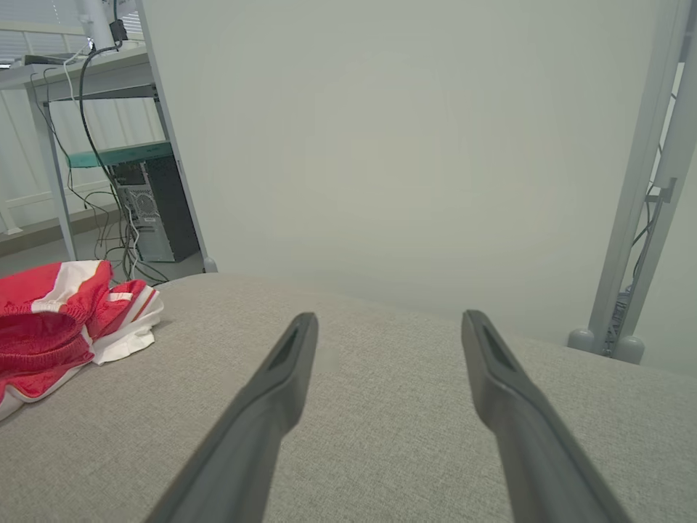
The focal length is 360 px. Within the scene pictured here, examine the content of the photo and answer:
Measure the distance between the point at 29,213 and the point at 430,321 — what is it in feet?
11.13

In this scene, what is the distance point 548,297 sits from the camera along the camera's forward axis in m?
0.60

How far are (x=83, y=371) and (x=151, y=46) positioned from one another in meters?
0.81

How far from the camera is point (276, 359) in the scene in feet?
0.29

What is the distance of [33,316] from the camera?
34.9 centimetres

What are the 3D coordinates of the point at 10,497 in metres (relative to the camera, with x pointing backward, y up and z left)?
(-0.250, -0.167, 0.241)

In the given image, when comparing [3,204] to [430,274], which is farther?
[3,204]

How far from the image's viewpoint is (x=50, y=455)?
28.0cm

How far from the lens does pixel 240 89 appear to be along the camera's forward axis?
0.80 meters

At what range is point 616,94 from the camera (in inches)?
18.13

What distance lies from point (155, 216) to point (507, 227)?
1597 mm

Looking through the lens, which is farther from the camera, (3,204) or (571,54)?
(3,204)

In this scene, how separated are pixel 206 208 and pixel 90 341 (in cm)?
67.5

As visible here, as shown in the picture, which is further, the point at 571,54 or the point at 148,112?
the point at 148,112

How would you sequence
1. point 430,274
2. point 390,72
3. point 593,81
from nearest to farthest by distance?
1. point 593,81
2. point 390,72
3. point 430,274

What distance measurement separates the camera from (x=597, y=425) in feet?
0.80

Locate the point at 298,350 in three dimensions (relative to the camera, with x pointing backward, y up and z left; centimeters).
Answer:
(-9.0, -2.2, 1.3)

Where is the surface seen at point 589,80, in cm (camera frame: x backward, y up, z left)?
(-47.4, 25.0, -33.0)

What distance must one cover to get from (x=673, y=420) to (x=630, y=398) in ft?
0.11

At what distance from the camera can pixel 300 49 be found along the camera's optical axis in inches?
27.41

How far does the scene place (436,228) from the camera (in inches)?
26.45

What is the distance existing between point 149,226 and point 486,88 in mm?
1641

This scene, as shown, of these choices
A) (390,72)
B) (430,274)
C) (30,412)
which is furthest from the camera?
(430,274)
